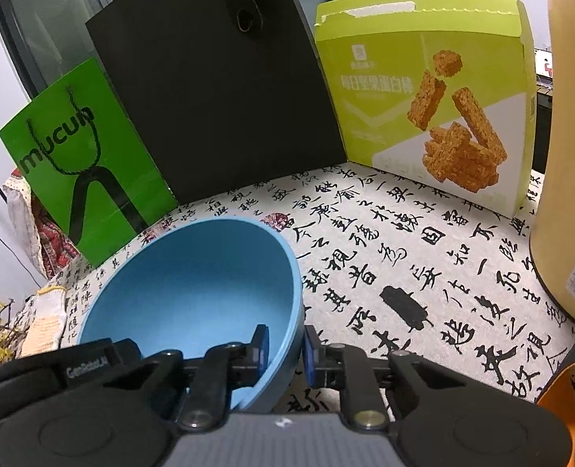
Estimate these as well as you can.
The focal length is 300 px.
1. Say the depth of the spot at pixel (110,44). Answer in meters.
0.272 meters
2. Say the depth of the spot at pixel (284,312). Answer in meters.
0.160 meters
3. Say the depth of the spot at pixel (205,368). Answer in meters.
0.075 meters
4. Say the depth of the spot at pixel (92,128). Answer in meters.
0.321 meters
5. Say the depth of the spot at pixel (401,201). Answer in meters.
0.273 meters
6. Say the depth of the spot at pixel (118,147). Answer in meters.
0.354 meters
